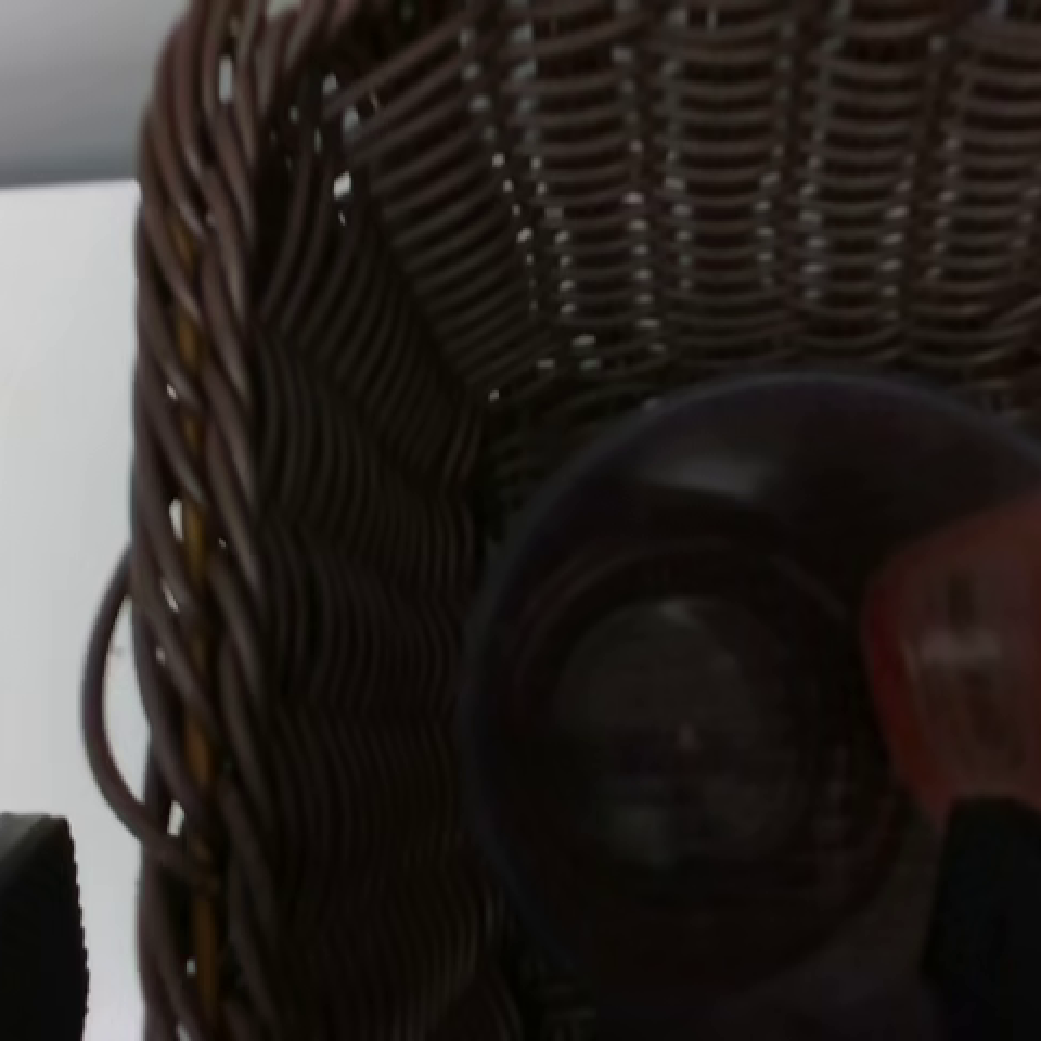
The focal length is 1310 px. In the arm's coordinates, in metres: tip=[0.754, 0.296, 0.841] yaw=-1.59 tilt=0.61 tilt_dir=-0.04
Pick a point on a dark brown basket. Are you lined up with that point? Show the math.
Dark brown basket: at (450, 233)
Going straight down, the gripper lands at: (480, 833)
Error right in the image ≈ -0.005 m
Error up in the image ≈ 0.088 m
Image right, in the arm's axes = (cos(yaw), sin(yaw)) = (cos(-1.59), sin(-1.59)) = (-0.019, -1.000)
Image up, in the arm's axes = (-sin(yaw), cos(yaw)) = (1.000, -0.019)
Move = error right · image right + error up · image up = -0.005 · (-0.019, -1.000) + 0.088 · (1.000, -0.019) = (0.088, 0.003) m
New position = tip + move = (0.754, 0.296) + (0.088, 0.003) = (0.842, 0.299) m
Distance to move = √(0.088² + 0.003²) = 0.088 m
Lined up (within 0.02 m)? 0.088 ≥ 0.02, so no
